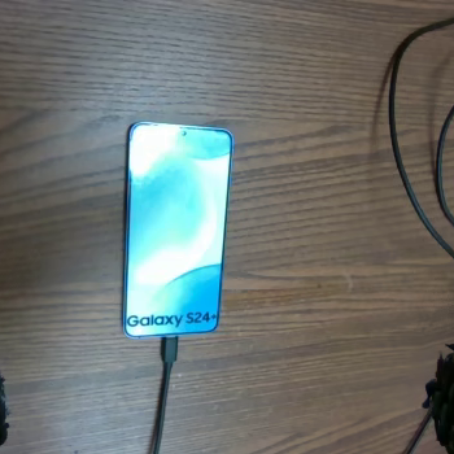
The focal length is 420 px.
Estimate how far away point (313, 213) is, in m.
0.354
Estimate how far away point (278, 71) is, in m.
0.319
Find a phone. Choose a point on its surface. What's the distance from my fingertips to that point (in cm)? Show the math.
Where the fingertips would meet: at (203, 383), depth ≈ 9.5 cm
Phone: at (178, 155), depth ≈ 29.9 cm
Ahead = object depth − fingertip depth = 29.9 − 9.5 = 20.4 cm
Right of the fingertips ≈ -2.0 cm
Down from the fingertips ≈ -9.0 cm
Straight-line distance = √(ahead² + right² + down²) = √(20.4² + (-2.0)² + (-9.0)²) = 22.4 cm
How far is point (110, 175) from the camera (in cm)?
29.6
